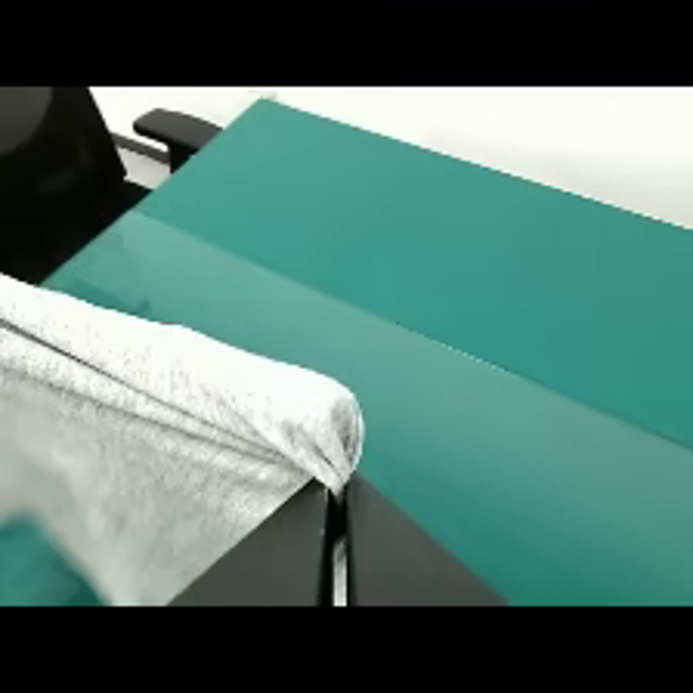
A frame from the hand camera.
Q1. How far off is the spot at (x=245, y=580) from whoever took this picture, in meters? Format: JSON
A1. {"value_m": 0.11}

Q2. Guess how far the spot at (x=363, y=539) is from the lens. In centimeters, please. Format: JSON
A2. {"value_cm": 13}

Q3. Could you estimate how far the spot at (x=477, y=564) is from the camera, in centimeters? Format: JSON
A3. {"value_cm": 58}

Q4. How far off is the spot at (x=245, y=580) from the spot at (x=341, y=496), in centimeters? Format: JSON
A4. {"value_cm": 4}

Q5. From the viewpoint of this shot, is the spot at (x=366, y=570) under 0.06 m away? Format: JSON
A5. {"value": false}

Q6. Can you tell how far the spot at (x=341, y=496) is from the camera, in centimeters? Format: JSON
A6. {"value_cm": 15}

